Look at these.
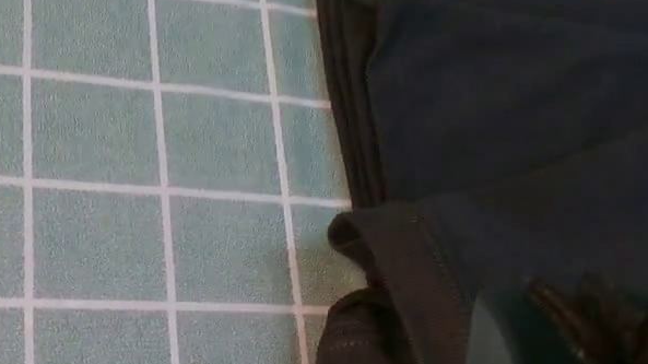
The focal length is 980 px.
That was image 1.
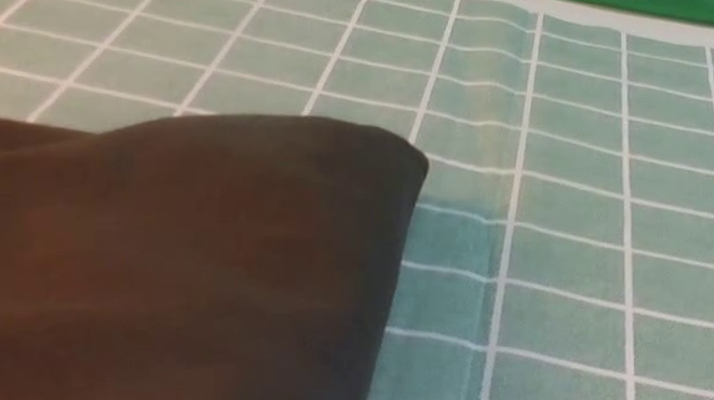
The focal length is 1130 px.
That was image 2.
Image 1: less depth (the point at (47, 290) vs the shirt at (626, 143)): point at (47, 290)
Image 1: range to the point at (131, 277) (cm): 32.3
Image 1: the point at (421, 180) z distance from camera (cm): 39.0
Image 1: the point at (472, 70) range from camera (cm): 42.6
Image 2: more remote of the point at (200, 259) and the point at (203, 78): point at (203, 78)
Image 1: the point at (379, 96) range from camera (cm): 39.2
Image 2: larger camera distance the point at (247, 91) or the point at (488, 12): point at (488, 12)
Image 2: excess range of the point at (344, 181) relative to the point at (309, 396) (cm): 8.4
